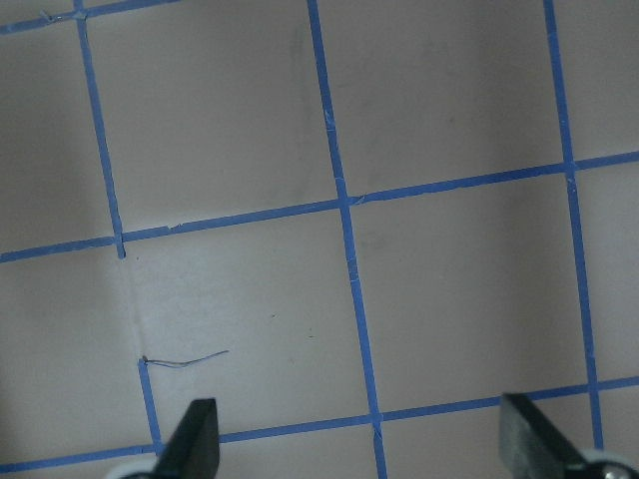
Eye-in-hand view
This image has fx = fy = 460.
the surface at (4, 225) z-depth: 0.508 m.
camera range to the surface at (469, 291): 0.498 m.
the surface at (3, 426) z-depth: 0.527 m.
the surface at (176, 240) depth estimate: 0.503 m.
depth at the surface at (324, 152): 0.491 m.
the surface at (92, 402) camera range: 0.521 m.
